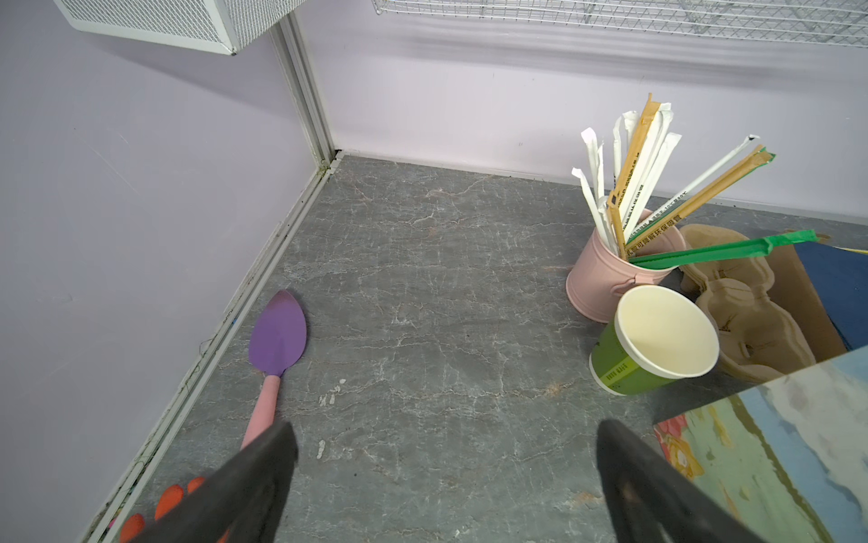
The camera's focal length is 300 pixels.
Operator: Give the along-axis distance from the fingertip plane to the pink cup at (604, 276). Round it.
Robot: Approx. 25 cm
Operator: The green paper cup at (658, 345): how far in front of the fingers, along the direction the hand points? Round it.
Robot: Approx. 20 cm
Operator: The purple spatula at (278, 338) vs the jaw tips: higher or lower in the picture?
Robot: Higher
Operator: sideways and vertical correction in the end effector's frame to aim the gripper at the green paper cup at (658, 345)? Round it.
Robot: 25 cm right, then 14 cm down
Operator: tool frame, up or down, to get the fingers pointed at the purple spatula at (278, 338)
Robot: Down
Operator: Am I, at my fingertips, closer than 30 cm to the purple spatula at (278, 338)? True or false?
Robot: False
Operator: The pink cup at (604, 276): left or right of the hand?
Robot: Right
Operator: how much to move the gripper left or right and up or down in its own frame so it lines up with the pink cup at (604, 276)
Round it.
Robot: 20 cm right, then 8 cm down
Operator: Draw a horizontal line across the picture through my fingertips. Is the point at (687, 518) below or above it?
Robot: Below
